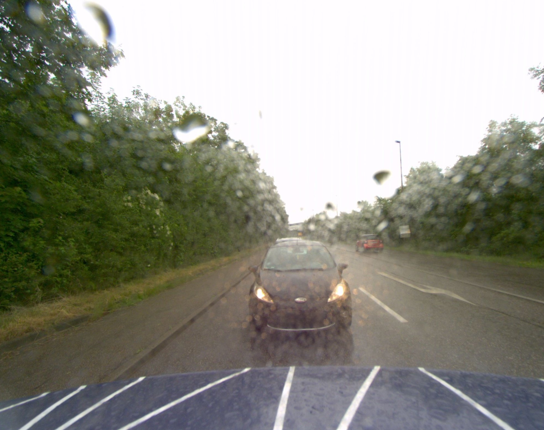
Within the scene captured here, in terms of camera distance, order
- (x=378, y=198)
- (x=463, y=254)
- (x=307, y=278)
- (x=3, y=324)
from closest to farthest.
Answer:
(x=307, y=278)
(x=3, y=324)
(x=463, y=254)
(x=378, y=198)

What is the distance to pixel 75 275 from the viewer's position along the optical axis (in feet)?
22.4

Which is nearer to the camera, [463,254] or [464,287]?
[464,287]

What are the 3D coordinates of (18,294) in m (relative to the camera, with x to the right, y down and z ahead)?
(-4.67, 1.51, 4.97)

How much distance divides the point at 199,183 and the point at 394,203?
62.6 ft

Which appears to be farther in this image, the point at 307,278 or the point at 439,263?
the point at 439,263

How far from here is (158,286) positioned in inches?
323

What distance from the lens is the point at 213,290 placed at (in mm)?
7974

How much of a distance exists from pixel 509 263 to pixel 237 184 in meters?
18.5

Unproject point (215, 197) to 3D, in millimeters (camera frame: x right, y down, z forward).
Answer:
(-4320, -1302, 20388)

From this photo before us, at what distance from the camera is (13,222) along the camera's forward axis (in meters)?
5.65

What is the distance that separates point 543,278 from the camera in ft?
24.0

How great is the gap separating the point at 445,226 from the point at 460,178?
155 inches

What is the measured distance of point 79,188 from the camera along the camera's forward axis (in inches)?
337

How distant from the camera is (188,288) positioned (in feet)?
28.8

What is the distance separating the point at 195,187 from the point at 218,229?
11.1ft

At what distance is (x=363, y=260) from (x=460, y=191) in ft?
25.0

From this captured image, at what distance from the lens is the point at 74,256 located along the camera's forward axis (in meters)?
6.86

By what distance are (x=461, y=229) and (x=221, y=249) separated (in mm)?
16226

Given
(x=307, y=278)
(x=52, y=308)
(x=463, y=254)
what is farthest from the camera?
(x=463, y=254)

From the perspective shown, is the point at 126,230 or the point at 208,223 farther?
the point at 208,223

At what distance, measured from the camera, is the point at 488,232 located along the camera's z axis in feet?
43.6

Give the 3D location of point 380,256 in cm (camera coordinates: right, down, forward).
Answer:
(762, 293, 1672)
